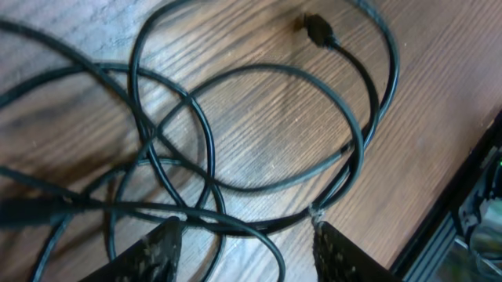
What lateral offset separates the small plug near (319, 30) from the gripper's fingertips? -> right: 4.9 cm
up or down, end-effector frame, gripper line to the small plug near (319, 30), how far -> up: 6.3 cm
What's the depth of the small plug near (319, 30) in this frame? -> roughly 18.3 cm
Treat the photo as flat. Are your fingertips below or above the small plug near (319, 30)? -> below
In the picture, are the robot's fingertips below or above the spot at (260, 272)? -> above
